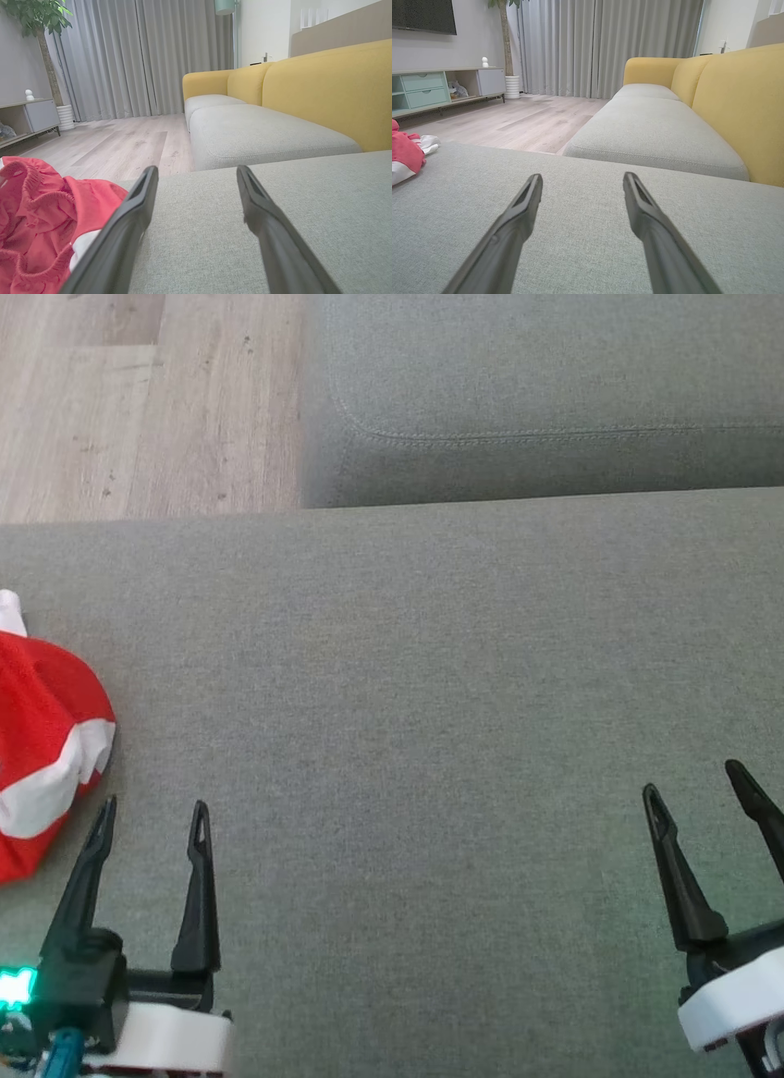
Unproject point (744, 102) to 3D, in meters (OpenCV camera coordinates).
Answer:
(0.546, -0.154, 0.723)

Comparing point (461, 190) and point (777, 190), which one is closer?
point (461, 190)

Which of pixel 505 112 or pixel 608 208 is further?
pixel 505 112

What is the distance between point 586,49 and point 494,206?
3610 millimetres

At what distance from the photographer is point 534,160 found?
0.439 m

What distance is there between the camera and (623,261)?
20.5 cm

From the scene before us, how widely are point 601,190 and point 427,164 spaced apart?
363mm

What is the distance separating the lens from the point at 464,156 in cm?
43.9

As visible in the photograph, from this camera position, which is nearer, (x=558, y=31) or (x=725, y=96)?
(x=725, y=96)

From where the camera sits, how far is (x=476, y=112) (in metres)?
2.406

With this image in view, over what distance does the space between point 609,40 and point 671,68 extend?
131.7 centimetres

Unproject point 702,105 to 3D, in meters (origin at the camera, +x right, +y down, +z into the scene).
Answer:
(0.667, -0.241, 1.220)

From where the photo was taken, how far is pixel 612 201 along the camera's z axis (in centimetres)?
29.5

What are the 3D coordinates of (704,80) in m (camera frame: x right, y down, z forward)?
(0.708, -0.403, 1.272)

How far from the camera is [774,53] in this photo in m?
0.652

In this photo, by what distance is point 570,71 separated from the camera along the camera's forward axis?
3634 millimetres

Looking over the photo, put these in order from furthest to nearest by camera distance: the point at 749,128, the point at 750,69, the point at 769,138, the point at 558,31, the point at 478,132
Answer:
the point at 558,31 > the point at 478,132 > the point at 750,69 > the point at 749,128 > the point at 769,138

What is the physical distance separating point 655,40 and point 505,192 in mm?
3536

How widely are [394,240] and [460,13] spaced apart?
10.398 ft

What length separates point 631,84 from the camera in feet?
8.276

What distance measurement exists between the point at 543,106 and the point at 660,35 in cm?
204.8

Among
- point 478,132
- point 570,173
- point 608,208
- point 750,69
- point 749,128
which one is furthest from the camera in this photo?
point 478,132

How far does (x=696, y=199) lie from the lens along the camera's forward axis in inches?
12.62
